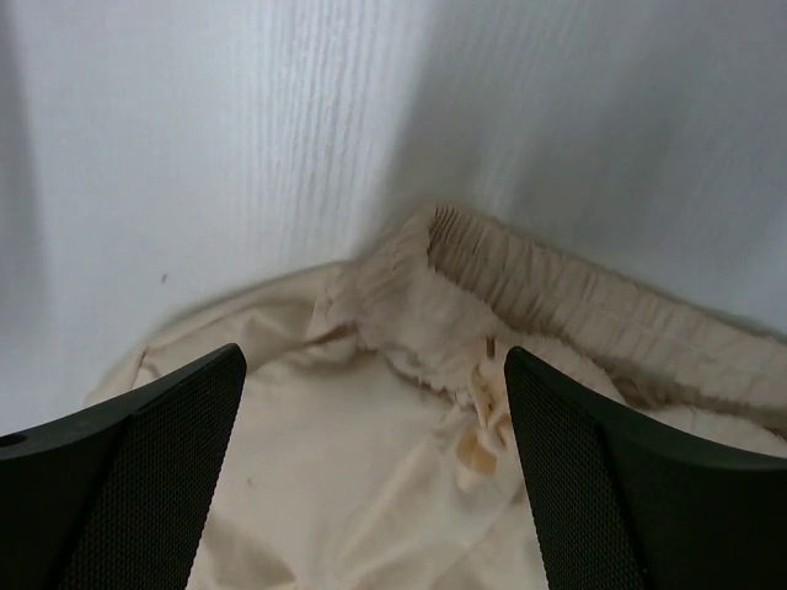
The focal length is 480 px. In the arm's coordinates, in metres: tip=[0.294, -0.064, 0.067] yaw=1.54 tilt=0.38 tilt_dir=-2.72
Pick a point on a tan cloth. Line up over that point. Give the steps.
Tan cloth: pixel (340, 497)
Going straight down, the gripper lands at: (402, 273)
Gap right in the picture ~ -0.027 m
Gap up in the picture ~ -0.120 m
Picture right, in the arm's axes = (cos(yaw), sin(yaw)) = (cos(1.54), sin(1.54)) = (0.031, 1.000)
Picture up, in the arm's axes = (-sin(yaw), cos(yaw)) = (-1.000, 0.031)
Move = gap right * picture right + gap up * picture up = -0.027 * (0.031, 1.000) + (-0.120) * (-1.000, 0.031) = (0.119, -0.031) m
New position = tip + move = (0.294, -0.064) + (0.119, -0.031) = (0.413, -0.095) m
Distance to move = sqrt(0.119**2 + (-0.031)**2) = 0.123 m
Lined up before moving (within 0.02 m)? 0.123 >= 0.02, so no
